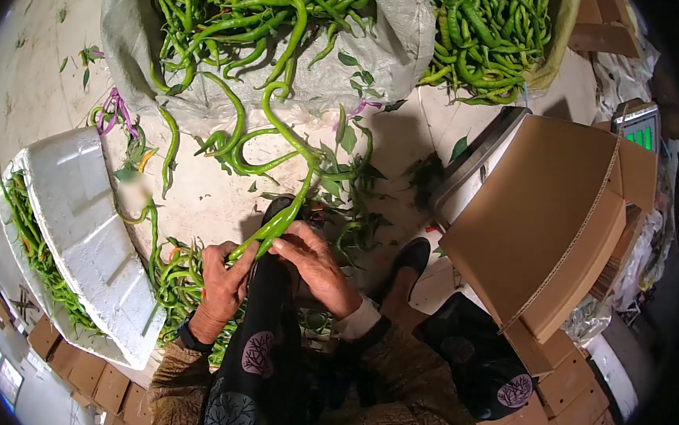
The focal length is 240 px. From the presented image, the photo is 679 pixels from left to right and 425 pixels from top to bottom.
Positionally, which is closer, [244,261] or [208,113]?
[244,261]

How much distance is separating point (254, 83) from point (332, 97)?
0.484 feet

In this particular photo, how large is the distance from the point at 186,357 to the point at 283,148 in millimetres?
416

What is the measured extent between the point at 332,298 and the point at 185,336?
0.839 ft

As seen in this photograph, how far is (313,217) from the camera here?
0.501 metres

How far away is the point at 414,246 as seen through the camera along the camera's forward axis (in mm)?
575

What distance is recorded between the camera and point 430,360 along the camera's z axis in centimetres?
27.6

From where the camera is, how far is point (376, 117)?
1.437 feet

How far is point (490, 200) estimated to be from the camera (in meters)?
0.389

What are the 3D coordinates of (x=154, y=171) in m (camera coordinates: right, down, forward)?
(-0.398, -0.088, 0.409)

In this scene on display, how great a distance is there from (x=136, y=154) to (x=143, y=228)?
18.9 cm

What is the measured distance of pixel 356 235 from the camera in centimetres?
51.8

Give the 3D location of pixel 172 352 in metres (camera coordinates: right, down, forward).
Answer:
(-0.273, 0.237, 0.284)

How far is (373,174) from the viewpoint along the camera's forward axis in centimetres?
48.6

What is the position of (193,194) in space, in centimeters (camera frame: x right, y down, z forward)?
(-31.2, -3.8, 45.3)

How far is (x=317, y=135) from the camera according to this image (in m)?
0.443

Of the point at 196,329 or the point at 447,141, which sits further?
the point at 447,141

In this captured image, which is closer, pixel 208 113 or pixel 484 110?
pixel 208 113

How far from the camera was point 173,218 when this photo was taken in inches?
18.25

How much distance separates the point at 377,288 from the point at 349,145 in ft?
1.224

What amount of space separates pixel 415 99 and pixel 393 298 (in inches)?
17.35

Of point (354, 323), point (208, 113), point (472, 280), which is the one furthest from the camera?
point (208, 113)

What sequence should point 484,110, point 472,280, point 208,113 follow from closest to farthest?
point 472,280
point 208,113
point 484,110
